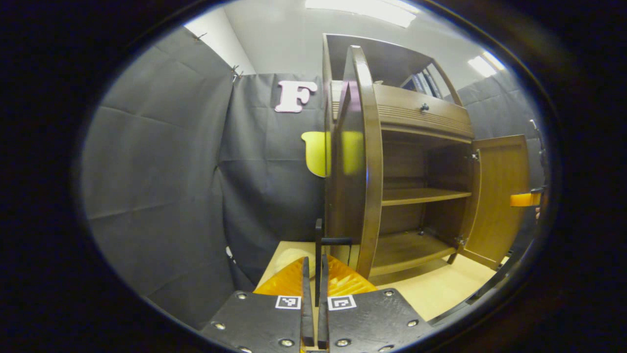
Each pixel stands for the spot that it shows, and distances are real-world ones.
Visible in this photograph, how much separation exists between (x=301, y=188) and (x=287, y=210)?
0.116 meters

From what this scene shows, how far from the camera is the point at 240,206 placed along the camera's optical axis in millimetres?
591

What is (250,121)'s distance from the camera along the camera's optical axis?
1.999ft

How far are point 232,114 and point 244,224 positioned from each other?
1.857 feet

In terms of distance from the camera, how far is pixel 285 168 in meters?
0.601

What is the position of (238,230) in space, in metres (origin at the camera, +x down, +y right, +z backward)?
(0.268, -0.328, -0.588)

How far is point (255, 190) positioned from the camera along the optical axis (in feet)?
1.956

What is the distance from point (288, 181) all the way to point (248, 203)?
197 millimetres

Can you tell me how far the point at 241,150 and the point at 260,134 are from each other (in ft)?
0.367

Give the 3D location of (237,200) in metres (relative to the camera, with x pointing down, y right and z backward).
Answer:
(0.111, -0.318, -0.592)

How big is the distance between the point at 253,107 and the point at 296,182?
0.436 meters

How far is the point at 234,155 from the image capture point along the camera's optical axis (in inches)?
23.57

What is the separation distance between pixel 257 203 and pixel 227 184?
0.535 ft

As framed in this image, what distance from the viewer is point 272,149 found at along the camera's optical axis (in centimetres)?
60.5

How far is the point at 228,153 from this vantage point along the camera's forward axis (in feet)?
1.961

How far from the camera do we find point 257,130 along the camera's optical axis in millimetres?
608

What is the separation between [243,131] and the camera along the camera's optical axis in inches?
23.84

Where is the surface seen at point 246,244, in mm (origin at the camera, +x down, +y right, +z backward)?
(343, -300, -589)
